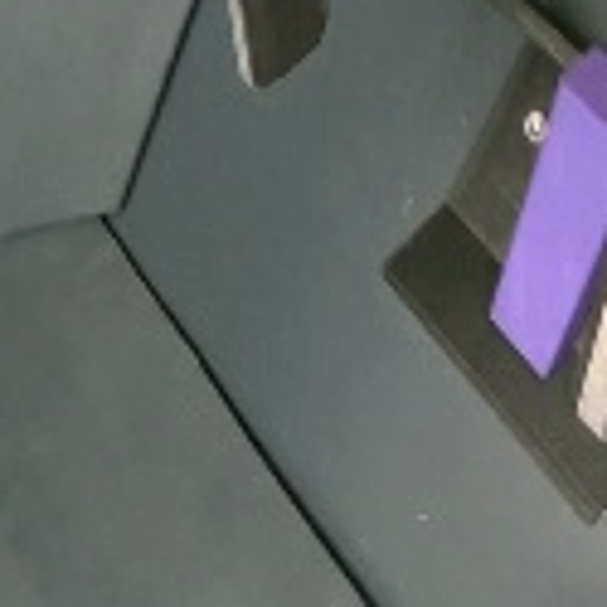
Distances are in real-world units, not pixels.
What's the as-the-crow-flies distance from the spot at pixel (284, 36) to the spot at pixel (585, 429)?
Answer:
~19.2cm
For my depth test, please say which of the spot at pixel (585, 429) and the spot at pixel (143, 594) is the farther object.
Answer:
the spot at pixel (143, 594)
Find the distance between the spot at pixel (162, 70) and the camera.
Answer:
~44.0cm
